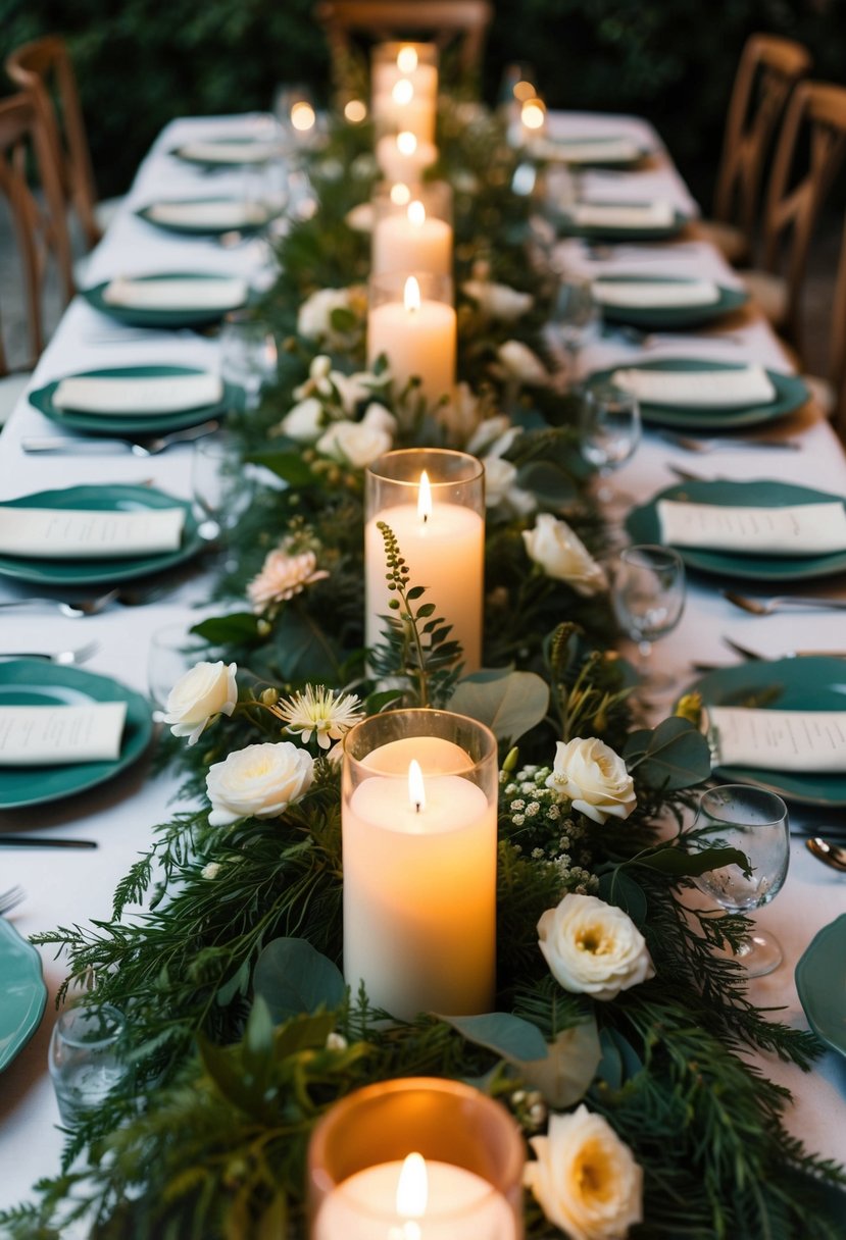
The drinking glass at (763, 856) has a width of 0.07 m.
The glass candle holder at (420, 863) has a width of 0.09 m.
The cream rose at (593, 947) has a width of 0.08 m.
The estimated length of the glass candle holder at (420, 863) is 0.19 m.
In the real world, the longest dimension of the dark green plate at (706, 414) is about 0.24 m.
From one end to the other, the napkin on plate at (138, 394) is roughly 0.19 m.
Checking the wooden chair at (752, 138) against the dark green plate at (706, 414), the one with less depth is the dark green plate.
From the viewpoint of this photo, the cream rose at (593, 947) is 1.35 m away.
